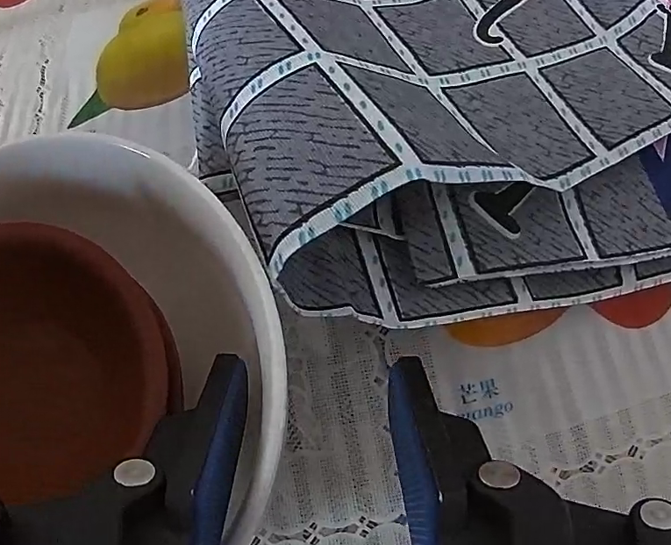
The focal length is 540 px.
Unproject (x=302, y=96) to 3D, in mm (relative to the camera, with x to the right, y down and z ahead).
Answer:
(-7, -38, 114)

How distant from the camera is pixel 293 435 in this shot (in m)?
0.146

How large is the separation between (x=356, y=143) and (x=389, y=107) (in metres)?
0.017

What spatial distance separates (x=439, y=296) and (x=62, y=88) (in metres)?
0.186

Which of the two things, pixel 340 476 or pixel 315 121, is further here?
pixel 340 476

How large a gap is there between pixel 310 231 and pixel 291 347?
63 millimetres

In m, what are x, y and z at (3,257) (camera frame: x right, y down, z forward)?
(-0.079, -0.002, 0.112)

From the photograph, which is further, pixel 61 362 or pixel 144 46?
pixel 144 46

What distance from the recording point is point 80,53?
216 mm

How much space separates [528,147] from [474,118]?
0.017 metres

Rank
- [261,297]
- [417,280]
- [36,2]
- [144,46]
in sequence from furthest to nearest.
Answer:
1. [36,2]
2. [144,46]
3. [417,280]
4. [261,297]

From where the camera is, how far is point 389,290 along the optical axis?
5.39 inches

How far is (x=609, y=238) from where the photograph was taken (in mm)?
143

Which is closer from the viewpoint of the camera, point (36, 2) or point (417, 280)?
point (417, 280)

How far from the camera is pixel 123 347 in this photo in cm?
11.4

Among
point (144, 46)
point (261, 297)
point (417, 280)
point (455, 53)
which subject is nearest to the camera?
point (261, 297)

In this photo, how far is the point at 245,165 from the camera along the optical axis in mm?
114

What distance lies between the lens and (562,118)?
14.9 centimetres

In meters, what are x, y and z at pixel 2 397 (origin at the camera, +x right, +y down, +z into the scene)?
(-0.079, 0.031, 0.109)

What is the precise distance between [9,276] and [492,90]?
0.143 metres

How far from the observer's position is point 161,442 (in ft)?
0.280

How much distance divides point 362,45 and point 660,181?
10.3 cm

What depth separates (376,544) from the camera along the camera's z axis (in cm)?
13.2
